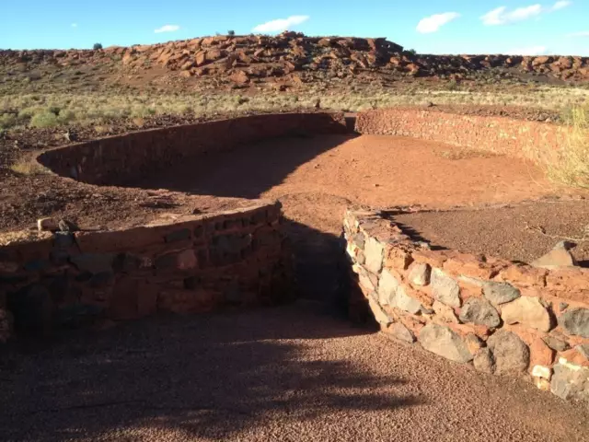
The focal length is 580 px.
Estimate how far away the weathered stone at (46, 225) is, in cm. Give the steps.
Edge pixels: (37, 225), (58, 225)
Real span: about 19.4 cm
Span in pixels = 58 - 37 = 21 px
Distance = focal length * real span / span in pixels = 580 * 19.4 / 21 = 535.8 cm
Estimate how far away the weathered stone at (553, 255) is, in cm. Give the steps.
Edge pixels: (531, 263), (575, 260)
Real span: about 33.8 cm
Span in pixels = sqrt((575 - 531)^2 + (263 - 260)^2) = 44 px
Distance = focal length * real span / span in pixels = 580 * 33.8 / 44 = 445.5 cm
